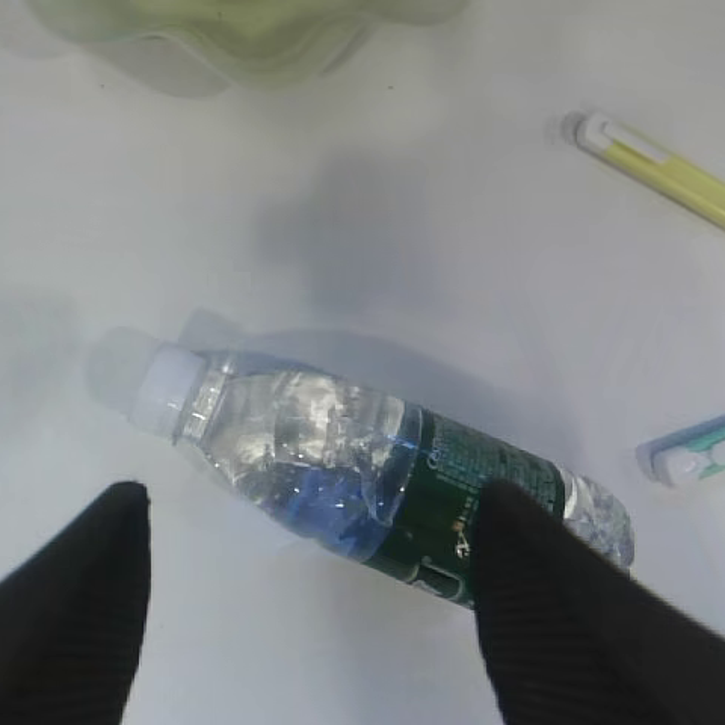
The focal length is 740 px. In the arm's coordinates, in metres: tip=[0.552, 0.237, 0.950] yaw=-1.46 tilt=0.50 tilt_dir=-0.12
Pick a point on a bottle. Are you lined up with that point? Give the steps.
Bottle: pixel (354, 467)
Spot straight below the gripper: (258, 477)
Offset right in the image ≈ 0.032 m
Offset up in the image ≈ 0.004 m
Image right, in the arm's axes = (cos(yaw), sin(yaw)) = (cos(-1.46), sin(-1.46)) = (0.111, -0.994)
Image up, in the arm's axes = (-sin(yaw), cos(yaw)) = (0.994, 0.111)
Move = offset right × image right + offset up × image up = 0.032 × (0.111, -0.994) + 0.004 × (0.994, 0.111) = (0.008, -0.031) m
Goal = tip + move = (0.552, 0.237) + (0.008, -0.031) = (0.560, 0.206) m
Length of the move = √(0.008² + (-0.031)²) = 0.032 m
Lined up (within 0.02 m)? 0.032 ≥ 0.02, so no
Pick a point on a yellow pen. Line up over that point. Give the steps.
Yellow pen: pixel (603, 136)
Spot straight below the gripper: (258, 477)
Offset right in the image ≈ 0.147 m
Offset up in the image ≈ 0.141 m
Image right, in the arm's axes = (cos(yaw), sin(yaw)) = (cos(-1.46), sin(-1.46)) = (0.111, -0.994)
Image up, in the arm's axes = (-sin(yaw), cos(yaw)) = (0.994, 0.111)
Move = offset right × image right + offset up × image up = 0.147 × (0.111, -0.994) + 0.141 × (0.994, 0.111) = (0.156, -0.130) m
Goal = tip + move = (0.552, 0.237) + (0.156, -0.130) = (0.708, 0.107) m
Length of the move = √(0.156² + (-0.130)²) = 0.203 m
Lined up before the move (within 0.02 m)? 0.203 ≥ 0.02, so no
